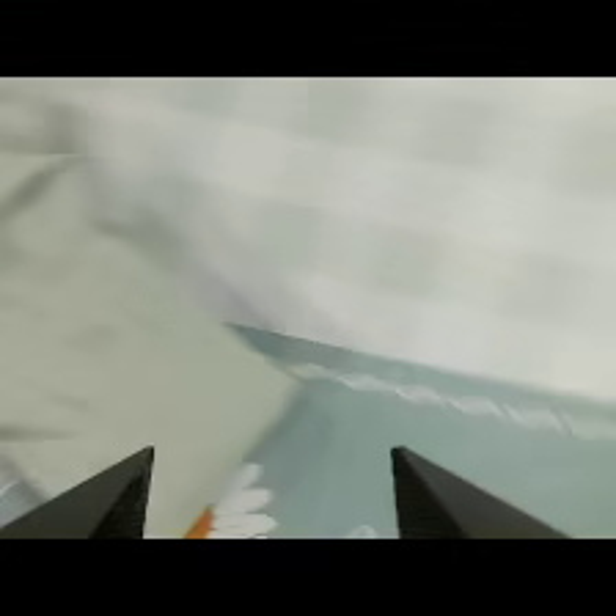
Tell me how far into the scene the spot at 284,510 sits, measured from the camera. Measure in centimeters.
Estimated at 41.8 cm.
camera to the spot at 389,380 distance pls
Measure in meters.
Depth: 0.394 m.
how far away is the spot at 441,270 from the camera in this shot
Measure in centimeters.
The spot at 441,270 sits about 37.8 cm away.
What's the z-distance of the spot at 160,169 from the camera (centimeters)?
It's about 40.4 cm away.
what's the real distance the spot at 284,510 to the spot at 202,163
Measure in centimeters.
I get 23.1 cm.
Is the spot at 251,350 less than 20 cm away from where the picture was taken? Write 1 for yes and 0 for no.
0
